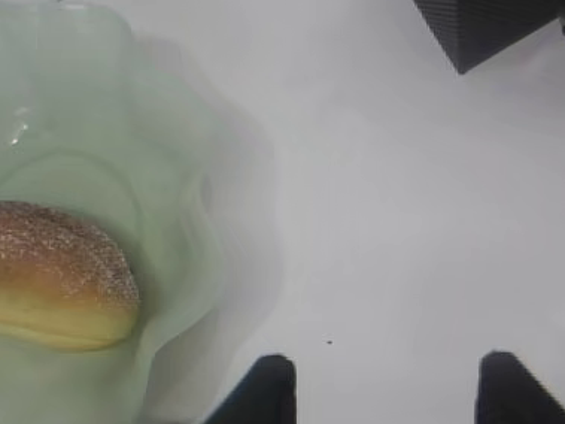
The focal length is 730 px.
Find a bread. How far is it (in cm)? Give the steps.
Location: (33, 273)
Opposite edges: (3, 334), (37, 207)
Span in pixels = sqrt((37 - 3)^2 + (334 - 207)^2) = 131 px
Real span: about 5.8 cm
Distance = focal length * real span / span in pixels = 730 * 5.8 / 131 = 32.3 cm
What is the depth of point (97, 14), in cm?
34.9
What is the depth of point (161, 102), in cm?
35.2
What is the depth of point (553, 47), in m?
0.369
